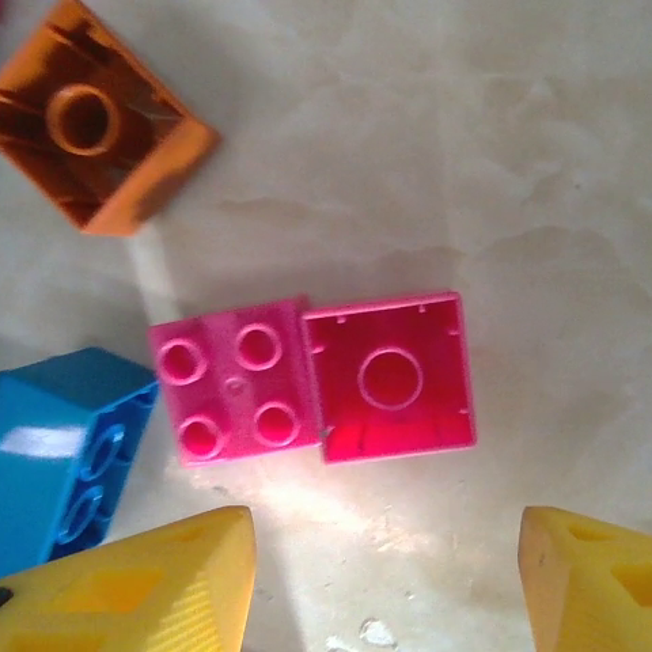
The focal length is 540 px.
> Trimming the picture strip by strip from its bottom, does the small orange studded plastic brick at pixel <75, 109> survive longer than the small blue brick at pixel <65, 417>?
yes
> Which side of the small orange studded plastic brick at pixel <75, 109>, left or right in the camera view, faces away from the pink lego at pixel <231, 367>?
left
> If the arms must not cross, with one working from the image's left and the other from its right, which object goes to the left arm, the small blue brick at pixel <65, 417> or the pink lego at pixel <231, 367>?
the small blue brick
> To put the small orange studded plastic brick at pixel <75, 109> dead centre, is aiming the camera a bit more to the left the correct fix?
yes
> Once the picture is rotated 180 degrees, which would have the smaller top-origin y pixel value, the small orange studded plastic brick at pixel <75, 109> or the small blue brick at pixel <65, 417>?
the small blue brick
